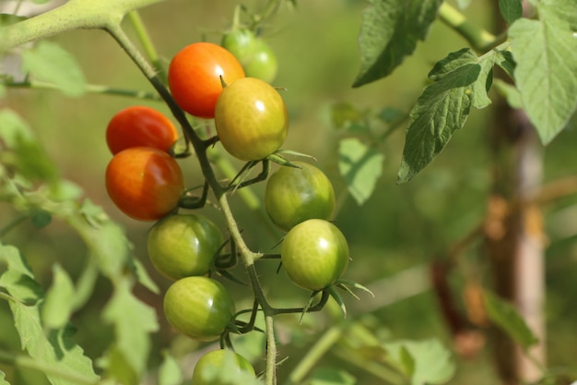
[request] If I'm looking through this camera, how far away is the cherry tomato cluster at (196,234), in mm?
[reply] 416
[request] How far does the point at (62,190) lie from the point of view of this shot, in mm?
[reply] 330
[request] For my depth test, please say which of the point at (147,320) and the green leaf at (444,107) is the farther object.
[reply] green leaf at (444,107)
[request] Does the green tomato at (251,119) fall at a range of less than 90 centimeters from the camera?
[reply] Yes.
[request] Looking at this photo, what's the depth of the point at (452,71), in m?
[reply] 0.389
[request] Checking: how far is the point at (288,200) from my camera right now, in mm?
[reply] 403
